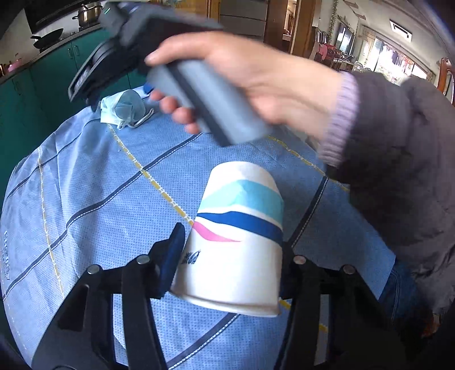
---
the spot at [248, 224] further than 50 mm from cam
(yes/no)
Yes.

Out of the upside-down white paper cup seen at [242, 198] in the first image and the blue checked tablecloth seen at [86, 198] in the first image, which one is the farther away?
blue checked tablecloth

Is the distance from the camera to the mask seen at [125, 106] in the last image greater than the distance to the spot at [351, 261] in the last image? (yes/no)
Yes.

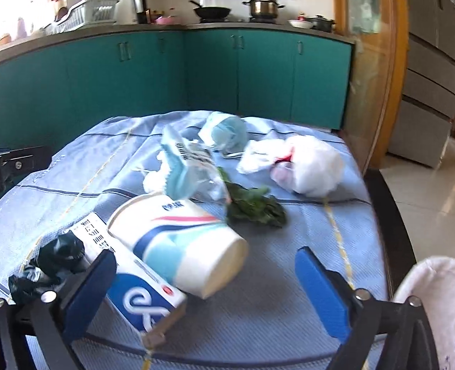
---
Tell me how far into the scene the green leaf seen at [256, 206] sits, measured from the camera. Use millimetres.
196

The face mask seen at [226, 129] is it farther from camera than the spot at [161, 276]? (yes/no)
Yes.

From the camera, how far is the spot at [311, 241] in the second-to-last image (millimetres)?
142

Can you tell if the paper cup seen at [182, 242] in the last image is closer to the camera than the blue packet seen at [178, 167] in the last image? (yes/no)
Yes.

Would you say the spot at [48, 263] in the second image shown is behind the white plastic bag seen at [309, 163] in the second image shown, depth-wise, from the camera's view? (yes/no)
No.

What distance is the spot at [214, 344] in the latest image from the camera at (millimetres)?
118

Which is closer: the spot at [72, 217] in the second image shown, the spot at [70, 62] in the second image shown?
spot at [72, 217] in the second image shown

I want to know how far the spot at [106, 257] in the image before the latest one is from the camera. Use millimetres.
123

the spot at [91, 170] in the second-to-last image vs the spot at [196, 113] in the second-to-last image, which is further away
spot at [91, 170] in the second-to-last image

